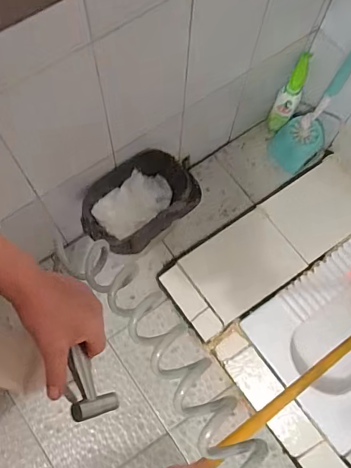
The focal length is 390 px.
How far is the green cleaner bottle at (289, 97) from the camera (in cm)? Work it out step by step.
Edges: (310, 53), (270, 134)
Real size ~ 26.1 cm
Size in the image = sqrt((310 - 270)**2 + (134 - 53)**2) = 90 px
Depth = focal length * real size / size in the image = 390 * 26.1 / 90 = 113.1 cm
